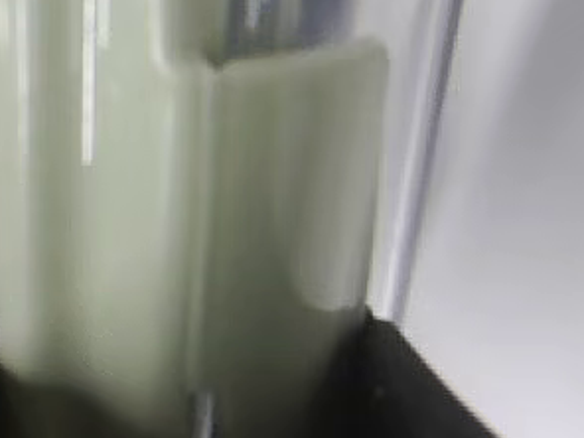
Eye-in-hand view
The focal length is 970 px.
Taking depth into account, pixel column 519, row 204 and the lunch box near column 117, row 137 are 23.4 cm apart.
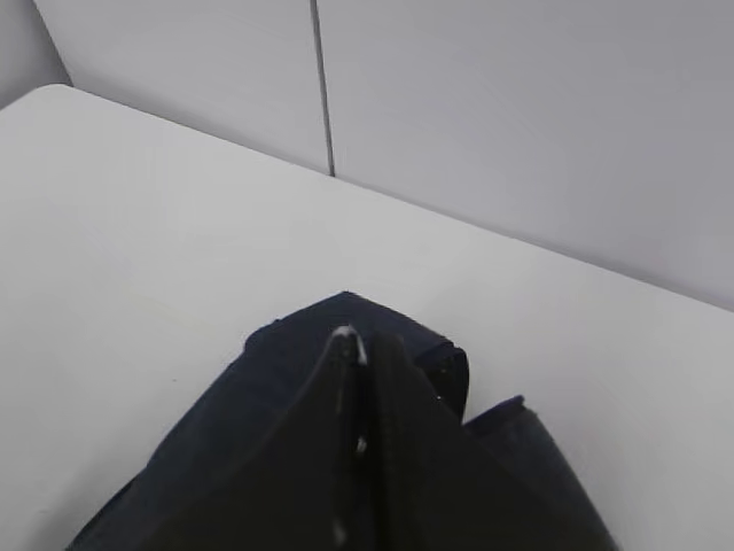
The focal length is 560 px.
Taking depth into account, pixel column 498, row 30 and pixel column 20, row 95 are 59.6 cm apart.
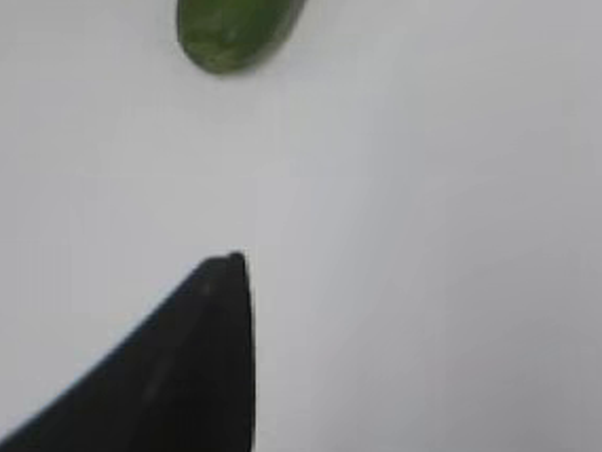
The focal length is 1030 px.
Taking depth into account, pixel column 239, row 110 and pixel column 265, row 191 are 3.6 cm apart.
